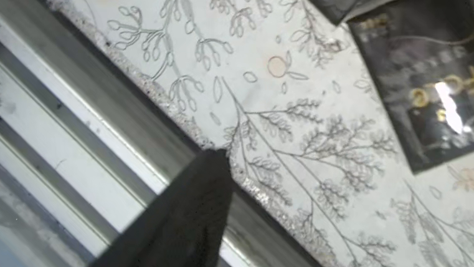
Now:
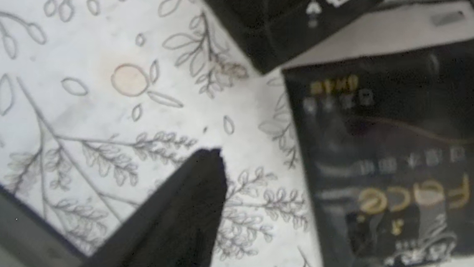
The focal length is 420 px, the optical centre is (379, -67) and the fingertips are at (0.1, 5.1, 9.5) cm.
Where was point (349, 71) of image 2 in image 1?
[380, 11]
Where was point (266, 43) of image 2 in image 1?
[332, 5]
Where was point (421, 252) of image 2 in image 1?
[464, 134]
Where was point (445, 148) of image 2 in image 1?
[451, 49]
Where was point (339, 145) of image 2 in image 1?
[387, 60]
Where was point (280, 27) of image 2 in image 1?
out of view
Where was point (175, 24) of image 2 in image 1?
[294, 25]
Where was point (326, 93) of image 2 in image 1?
[371, 27]
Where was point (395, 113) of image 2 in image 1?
[413, 30]
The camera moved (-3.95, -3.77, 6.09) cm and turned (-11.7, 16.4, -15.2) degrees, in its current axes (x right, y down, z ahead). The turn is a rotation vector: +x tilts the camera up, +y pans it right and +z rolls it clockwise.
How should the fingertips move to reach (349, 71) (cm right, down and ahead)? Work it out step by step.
In image 1: (380, 11)
Lens distortion: small
Corrected for the turn = (380, 11) rotated by (11.7, -16.4, 15.2) degrees = (249, -93)
Shift in y = -93 − 71 = -164 px
Pixels from centre = -93 − (-67) = -26 px
Depth = (focal length × move down − pixels from centre × move ahead) ÷ shift = (420 × (-3.77) − (-26) × 6.09) ÷ (-164) = (-1583.4 − (-158.34)) ÷ (-164) = -1425.06 ÷ (-164) = 8.7 cm
Right of the camera ≈ -0.6 cm
Down from the camera ≈ 2.6 cm
From the fingertips = (right, down, depth) − fingertips = (-0.6, 2.6, 8.7) − (0.1, 5.1, 9.5) = (-0.7, -2.5, -0.8) cm
Between the fingers? no
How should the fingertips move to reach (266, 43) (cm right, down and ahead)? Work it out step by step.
In image 1: (332, 5)
Lens distortion: small
Corrected for the turn = (332, 5) rotated by (11.7, -16.4, 15.2) degrees = (198, -111)
Shift in y = -111 − 43 = -154 px
Pixels from centre = -111 − (-67) = -44 px
Depth = (focal length × move down − pixels from centre × move ahead) ÷ shift = (420 × (-3.77) − (-44) × 6.09) ÷ (-154) = (-1583.4 − (-267.96)) ÷ (-154) = -1315.44 ÷ (-154) = 8.5 cm
Right of the camera = (x − centre x) × depth ÷ focal length = (266 − 379) × 8.5 ÷ 420 = -2.3 cm
Down from the camera = (y − centre y) × depth ÷ focal length = (43 − (-67)) × 8.5 ÷ 420 = 2.2 cm
From the fingertips = (right, down, depth) − fingertips = (-2.3, 2.2, 8.5) − (0.1, 5.1, 9.5) = (-2.4, -2.9, -1.0) cm
Between the fingers? no
